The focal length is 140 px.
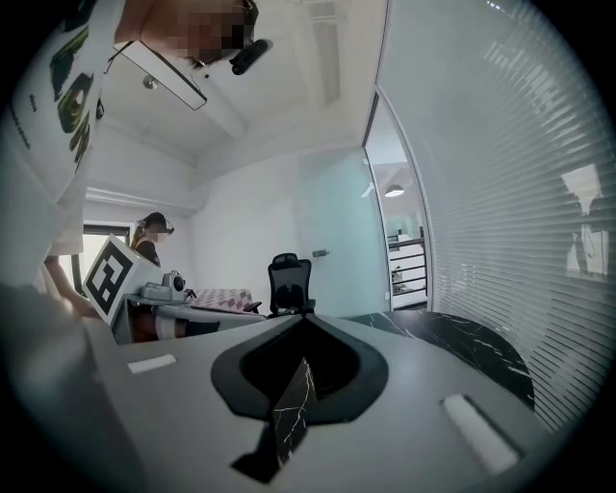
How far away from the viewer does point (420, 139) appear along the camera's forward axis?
63.6cm

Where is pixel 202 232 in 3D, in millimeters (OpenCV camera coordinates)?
(-1842, -198, 2240)

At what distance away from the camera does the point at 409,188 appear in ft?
6.66

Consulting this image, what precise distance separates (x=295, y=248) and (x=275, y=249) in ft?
0.90

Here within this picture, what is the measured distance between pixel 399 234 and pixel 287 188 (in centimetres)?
182.9

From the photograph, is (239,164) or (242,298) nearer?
(242,298)

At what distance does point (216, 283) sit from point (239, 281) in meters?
0.50

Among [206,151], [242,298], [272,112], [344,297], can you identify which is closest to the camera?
[242,298]

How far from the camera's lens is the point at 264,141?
2.03m

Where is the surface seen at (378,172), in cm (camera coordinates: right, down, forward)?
(113.9, -112.9, 204.0)

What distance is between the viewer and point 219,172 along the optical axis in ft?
7.22

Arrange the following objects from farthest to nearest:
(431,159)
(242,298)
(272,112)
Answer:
(272,112) > (242,298) > (431,159)

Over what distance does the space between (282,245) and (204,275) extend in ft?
5.22

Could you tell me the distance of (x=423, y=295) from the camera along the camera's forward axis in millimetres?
1911

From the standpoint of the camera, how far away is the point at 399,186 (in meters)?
2.08

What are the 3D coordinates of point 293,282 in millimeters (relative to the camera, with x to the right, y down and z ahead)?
(-157, 435, 1589)

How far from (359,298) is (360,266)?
42.6 cm

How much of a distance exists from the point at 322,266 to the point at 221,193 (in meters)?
2.03

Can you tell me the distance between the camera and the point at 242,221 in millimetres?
2068

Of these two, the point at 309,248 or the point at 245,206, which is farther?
the point at 245,206

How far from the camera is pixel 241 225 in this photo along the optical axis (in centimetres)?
206.9

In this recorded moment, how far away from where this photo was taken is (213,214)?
219.8 centimetres
